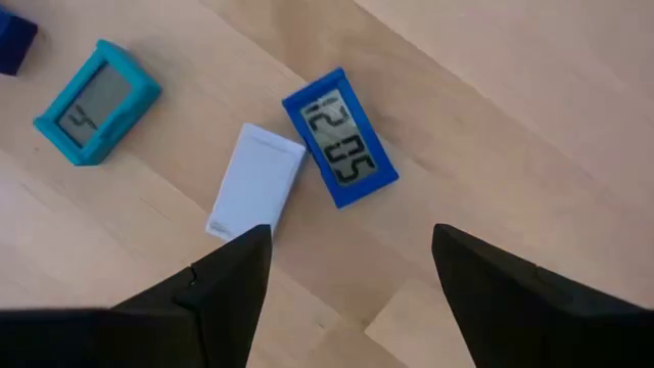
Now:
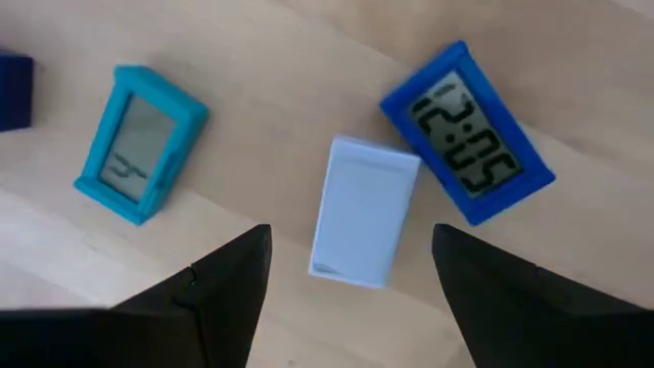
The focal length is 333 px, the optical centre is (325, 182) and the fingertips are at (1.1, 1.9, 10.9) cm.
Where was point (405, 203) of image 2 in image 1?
[290, 181]
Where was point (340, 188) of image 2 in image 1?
[242, 160]
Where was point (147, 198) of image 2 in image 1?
[91, 145]
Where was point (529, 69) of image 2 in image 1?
[395, 103]
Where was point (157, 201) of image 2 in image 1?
[100, 151]
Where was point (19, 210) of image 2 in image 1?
out of view
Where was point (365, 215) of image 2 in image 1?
[257, 185]
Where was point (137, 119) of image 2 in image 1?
[103, 83]
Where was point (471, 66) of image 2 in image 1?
[348, 87]
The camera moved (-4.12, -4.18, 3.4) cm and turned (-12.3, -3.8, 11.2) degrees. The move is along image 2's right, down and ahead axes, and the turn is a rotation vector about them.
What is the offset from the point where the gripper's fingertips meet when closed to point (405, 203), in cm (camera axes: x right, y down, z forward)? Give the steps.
Same point in image 1: (290, 181)
Lens distortion: small
With the camera's turn undone = (290, 181) rotated by (12.3, 3.8, -11.2) degrees = (305, 114)
Parallax in x = 305 − 405 = -100 px
Pixels from centre = 305 − 325 = -20 px
Depth = (focal length × move right − pixels from centre × move ahead) ÷ parallax = (333 × (-4.12) − (-20) × 3.4) ÷ (-100) = (-1371.96 − (-68)) ÷ (-100) = -1303.96 ÷ (-100) = 13.0 cm
Right of the camera = (x − centre x) × depth ÷ focal length = (405 − 325) × 13.0 ÷ 333 = 3.1 cm
Down from the camera = (y − centre y) × depth ÷ focal length = (203 − 182) × 13.0 ÷ 333 = 0.8 cm
Offset = (right, down, depth) − fingertips = (3.1, 0.8, 13.0) − (1.1, 1.9, 10.9) = (2.0, -1.1, 2.1) cm
Between the fingers? no
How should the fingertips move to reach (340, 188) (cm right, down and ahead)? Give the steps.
Same point in image 1: (242, 160)
Lens distortion: small
With the camera's turn undone = (242, 160) rotated by (12.3, 3.8, -11.2) degrees = (253, 102)
Parallax in x = 253 − 340 = -87 px
Pixels from centre = 253 − 325 = -72 px
Depth = (focal length × move right − pixels from centre × move ahead) ÷ parallax = (333 × (-4.12) − (-72) × 3.4) ÷ (-87) = (-1371.96 − (-244.8)) ÷ (-87) = -1127.16 ÷ (-87) = 13.0 cm
Right of the camera = (x − centre x) × depth ÷ focal length = (340 − 325) × 13.0 ÷ 333 = 0.6 cm
Down from the camera = (y − centre y) × depth ÷ focal length = (188 − 182) × 13.0 ÷ 333 = 0.2 cm
Offset = (right, down, depth) − fingertips = (0.6, 0.2, 13.0) − (1.1, 1.9, 10.9) = (-0.5, -1.7, 2.1) cm
Between the fingers? no
